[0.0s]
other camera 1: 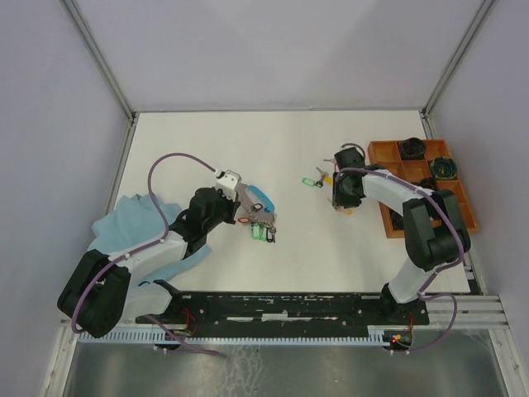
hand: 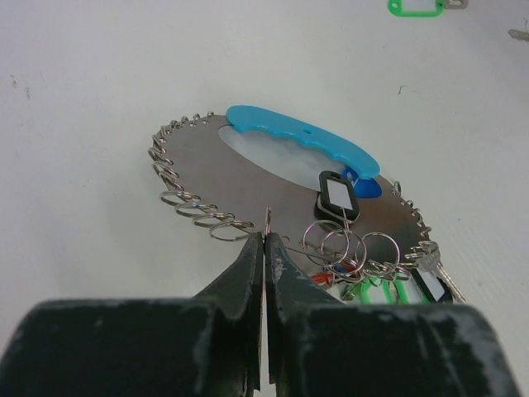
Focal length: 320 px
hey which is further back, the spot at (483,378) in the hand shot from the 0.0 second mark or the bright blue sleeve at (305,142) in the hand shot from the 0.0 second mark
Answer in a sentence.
Looking at the spot at (483,378) in the hand shot from the 0.0 second mark and the bright blue sleeve at (305,142) in the hand shot from the 0.0 second mark, the one further back is the bright blue sleeve at (305,142) in the hand shot from the 0.0 second mark.

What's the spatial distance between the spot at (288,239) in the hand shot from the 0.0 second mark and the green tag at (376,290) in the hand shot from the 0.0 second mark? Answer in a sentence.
Taking depth into account, the spot at (288,239) in the hand shot from the 0.0 second mark and the green tag at (376,290) in the hand shot from the 0.0 second mark are 3.4 inches apart.

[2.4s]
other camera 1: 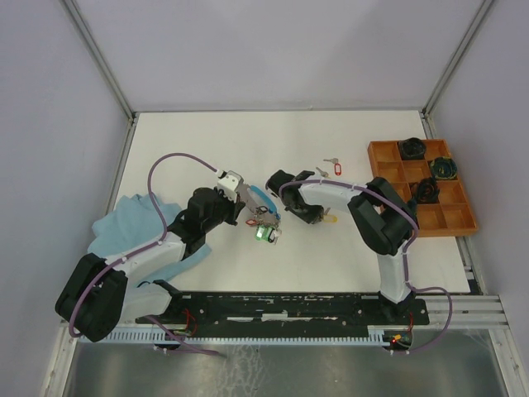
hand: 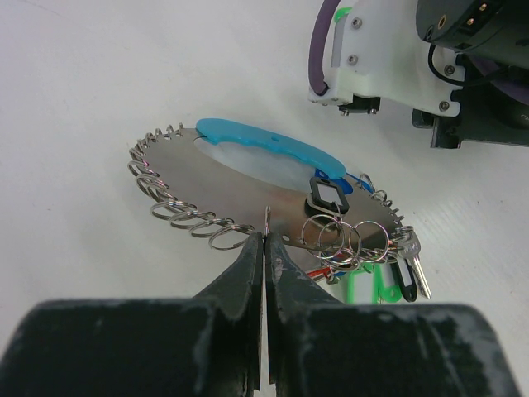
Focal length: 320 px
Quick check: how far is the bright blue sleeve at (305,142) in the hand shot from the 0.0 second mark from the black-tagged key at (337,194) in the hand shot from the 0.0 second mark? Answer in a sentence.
Between the bright blue sleeve at (305,142) in the hand shot from the 0.0 second mark and the black-tagged key at (337,194) in the hand shot from the 0.0 second mark, the distance is 2.0 inches.

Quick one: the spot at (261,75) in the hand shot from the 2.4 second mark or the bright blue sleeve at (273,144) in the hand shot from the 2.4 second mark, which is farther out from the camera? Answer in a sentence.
Seen from the camera, of the bright blue sleeve at (273,144) in the hand shot from the 2.4 second mark and the spot at (261,75) in the hand shot from the 2.4 second mark the further one is the spot at (261,75) in the hand shot from the 2.4 second mark.

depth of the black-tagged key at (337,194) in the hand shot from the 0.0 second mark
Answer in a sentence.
Measured from the camera, the black-tagged key at (337,194) in the hand shot from the 0.0 second mark is 7.6 inches away.

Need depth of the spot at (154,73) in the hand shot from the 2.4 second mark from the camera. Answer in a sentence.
The spot at (154,73) in the hand shot from the 2.4 second mark sits 10.5 inches from the camera.

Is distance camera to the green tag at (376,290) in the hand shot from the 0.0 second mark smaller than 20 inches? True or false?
True.

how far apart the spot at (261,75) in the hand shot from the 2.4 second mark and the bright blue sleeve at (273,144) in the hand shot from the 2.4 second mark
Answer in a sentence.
The real-world distance between the spot at (261,75) in the hand shot from the 2.4 second mark and the bright blue sleeve at (273,144) in the hand shot from the 2.4 second mark is approximately 3.1 inches.

